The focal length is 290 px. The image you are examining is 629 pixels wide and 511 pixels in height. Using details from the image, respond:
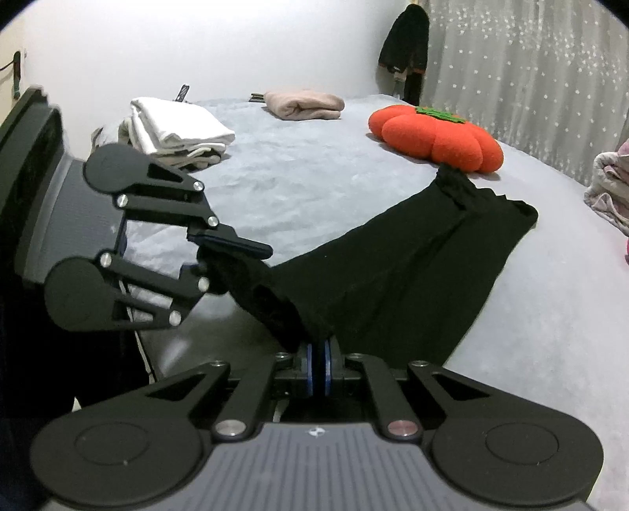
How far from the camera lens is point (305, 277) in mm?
268

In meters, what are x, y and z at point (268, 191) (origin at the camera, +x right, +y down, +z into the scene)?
(-0.068, -0.118, 0.412)

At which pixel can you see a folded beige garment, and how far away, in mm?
(305, 104), 842 mm

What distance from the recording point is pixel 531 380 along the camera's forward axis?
0.19 metres

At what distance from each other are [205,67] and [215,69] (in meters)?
0.08

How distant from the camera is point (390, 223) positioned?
356mm

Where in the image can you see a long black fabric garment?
(413, 275)

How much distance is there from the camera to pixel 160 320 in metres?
0.15

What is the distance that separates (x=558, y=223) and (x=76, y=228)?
2.537 ft

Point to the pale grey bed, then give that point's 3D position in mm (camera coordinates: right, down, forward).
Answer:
(315, 177), at (-1, -158, 468)

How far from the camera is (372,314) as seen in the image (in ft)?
0.78

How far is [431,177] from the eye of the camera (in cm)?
54.5

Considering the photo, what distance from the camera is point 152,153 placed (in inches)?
15.83

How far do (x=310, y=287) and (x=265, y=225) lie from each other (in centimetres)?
12.0

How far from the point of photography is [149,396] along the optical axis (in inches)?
2.65

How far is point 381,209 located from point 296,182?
141 millimetres

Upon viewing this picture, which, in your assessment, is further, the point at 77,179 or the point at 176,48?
the point at 176,48

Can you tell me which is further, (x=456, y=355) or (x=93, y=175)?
(x=456, y=355)

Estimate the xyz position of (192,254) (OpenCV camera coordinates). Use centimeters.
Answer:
(-12.8, -1.9, 28.6)
